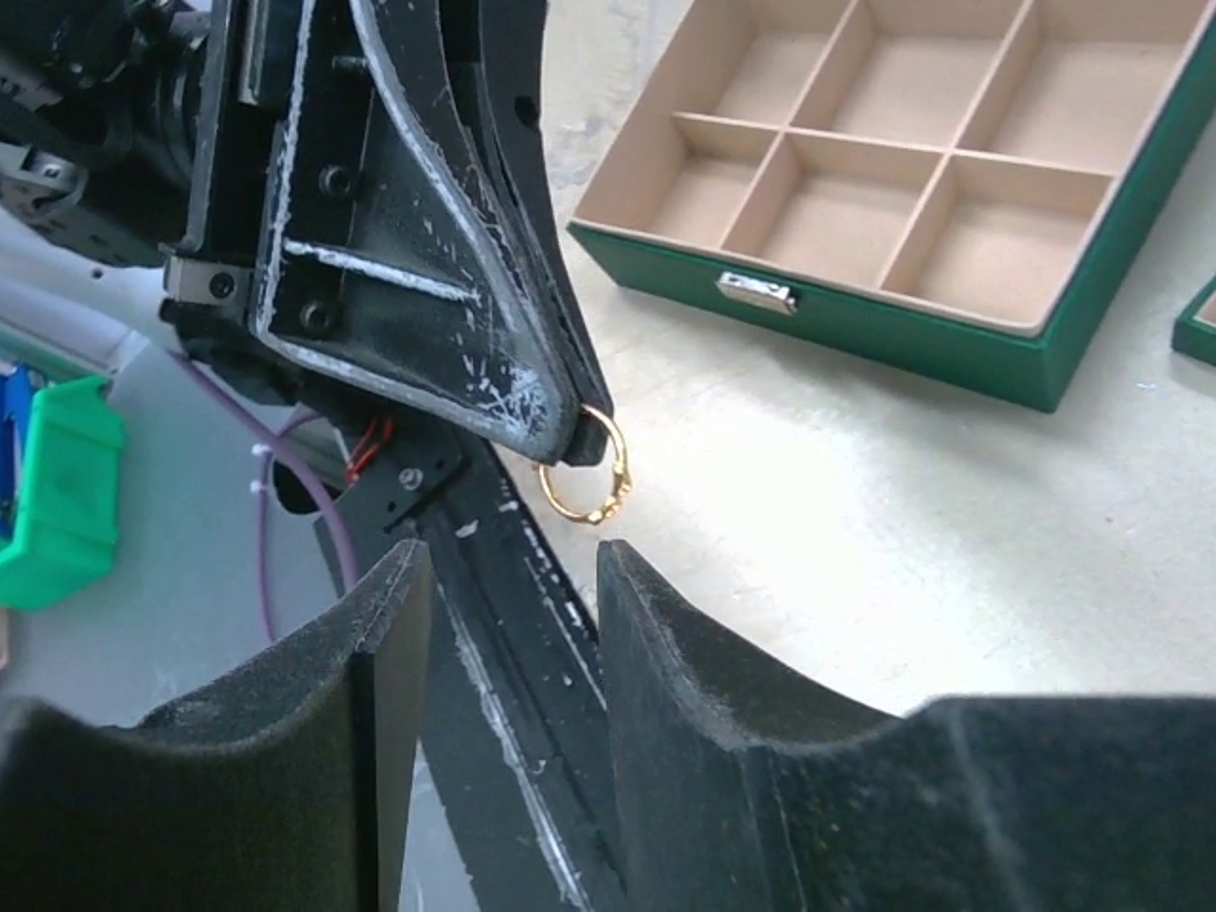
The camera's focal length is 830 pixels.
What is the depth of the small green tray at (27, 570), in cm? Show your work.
Physical span ≈ 17.2 cm
Opposite edges: (21, 608), (39, 392)
Apparent span = √((39 - 21)² + (608 - 392)²) = 217 px
Depth = focal length · physical span / apparent span = 830 · 17.2 / 217 = 65.8 cm
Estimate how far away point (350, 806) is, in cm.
7.8
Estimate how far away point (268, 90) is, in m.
0.17
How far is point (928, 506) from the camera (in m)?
0.34
